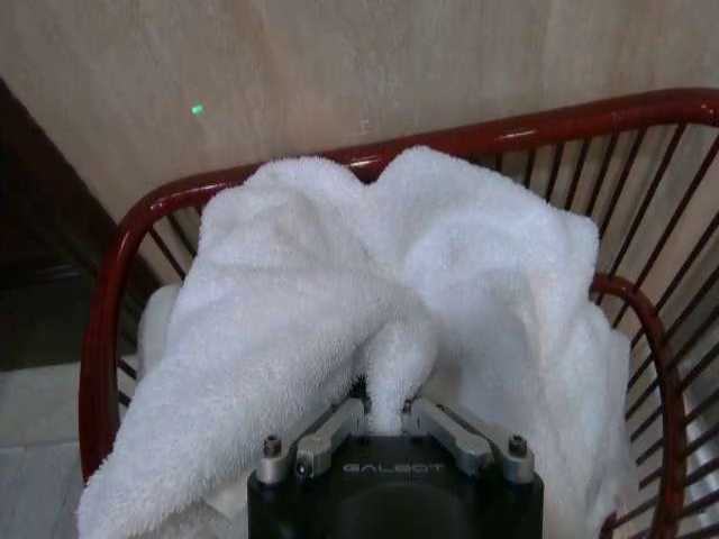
Estimate depth: point (485, 140). Measure in m. Roughly is fine.
0.23
How far is point (633, 37) from where the picture was taken in m? Roughly is fine.
0.21
please estimate depth for point (634, 38)
Measure in m. Roughly is fine.
0.21
Camera distance of point (371, 161) in m? Roughly is fine.
0.23
distance camera point (519, 174)
Measure in m. Roughly is fine.
0.25
Distance of point (660, 109) from the lens in m? Roughly is fine.
0.22
